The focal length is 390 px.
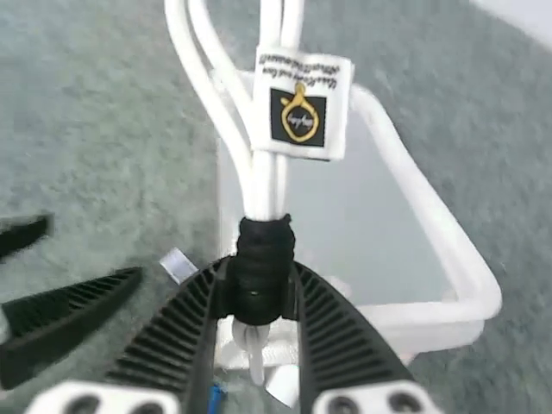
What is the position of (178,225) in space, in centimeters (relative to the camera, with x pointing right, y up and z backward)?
(-7.8, -1.3, -28.5)

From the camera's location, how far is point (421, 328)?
10.33 inches

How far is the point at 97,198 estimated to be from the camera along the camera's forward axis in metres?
0.294

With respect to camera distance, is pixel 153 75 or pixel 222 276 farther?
pixel 153 75

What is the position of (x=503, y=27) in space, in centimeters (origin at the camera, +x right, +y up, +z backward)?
(25.3, 20.9, -45.0)

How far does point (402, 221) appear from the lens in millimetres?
335

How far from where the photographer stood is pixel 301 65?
0.112 m

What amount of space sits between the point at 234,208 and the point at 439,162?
0.211 meters

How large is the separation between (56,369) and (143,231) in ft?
0.337

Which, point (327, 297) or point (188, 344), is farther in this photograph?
point (327, 297)

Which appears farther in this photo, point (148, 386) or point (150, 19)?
point (150, 19)

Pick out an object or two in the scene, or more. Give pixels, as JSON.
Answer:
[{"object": "pouch cord", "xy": [269, 181]}]

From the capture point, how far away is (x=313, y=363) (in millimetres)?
88

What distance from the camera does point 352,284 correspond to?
307mm

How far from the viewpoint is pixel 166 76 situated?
14.03 inches

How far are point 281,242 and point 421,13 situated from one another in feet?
1.451

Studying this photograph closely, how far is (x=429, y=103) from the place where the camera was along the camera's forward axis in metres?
0.408

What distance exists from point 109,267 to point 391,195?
0.773 ft
